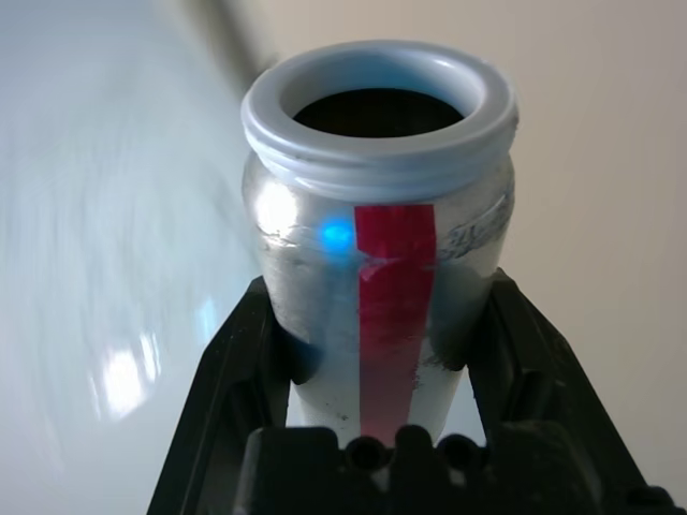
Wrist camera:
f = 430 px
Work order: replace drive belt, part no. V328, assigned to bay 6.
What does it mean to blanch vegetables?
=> Boil briefly, then cool in ice water
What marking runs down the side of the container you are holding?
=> A red vertical stripe
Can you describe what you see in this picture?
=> A black gripper is holding a shiny silver cylindrical container with a pale rim, a dark opening and a red stripe, against a blurry pale background.
What's the distance to the small silver-grey cylindrical bottle at pixel [310, 259] from the camera position in mm? Reply in plain English.
=> Around 70 mm.
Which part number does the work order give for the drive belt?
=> The part number for the drive belt is V328.
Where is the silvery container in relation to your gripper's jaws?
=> The silvery container is between the two black jaws of your gripper.
